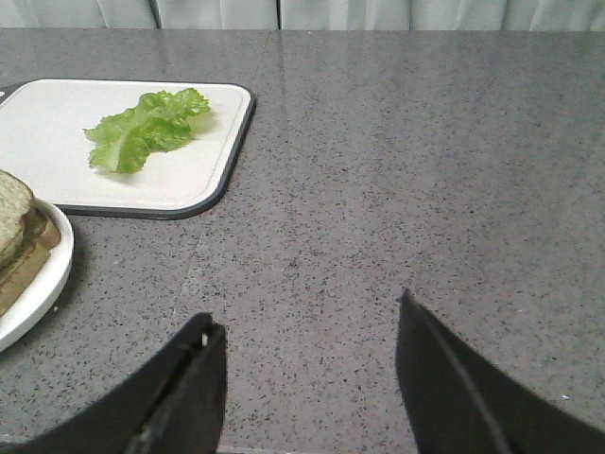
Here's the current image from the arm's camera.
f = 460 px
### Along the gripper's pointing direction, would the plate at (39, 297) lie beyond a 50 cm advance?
no

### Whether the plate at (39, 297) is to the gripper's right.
no

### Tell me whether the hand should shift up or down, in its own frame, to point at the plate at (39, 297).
down

